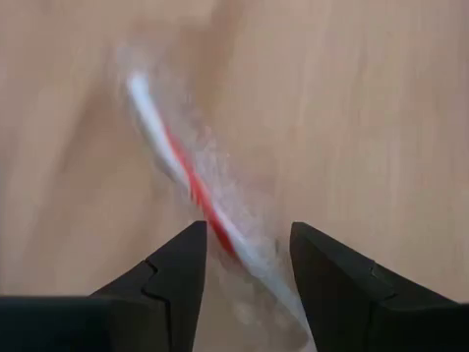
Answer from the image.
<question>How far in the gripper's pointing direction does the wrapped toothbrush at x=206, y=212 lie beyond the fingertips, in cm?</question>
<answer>1.3</answer>
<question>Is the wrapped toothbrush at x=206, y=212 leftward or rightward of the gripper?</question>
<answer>left</answer>
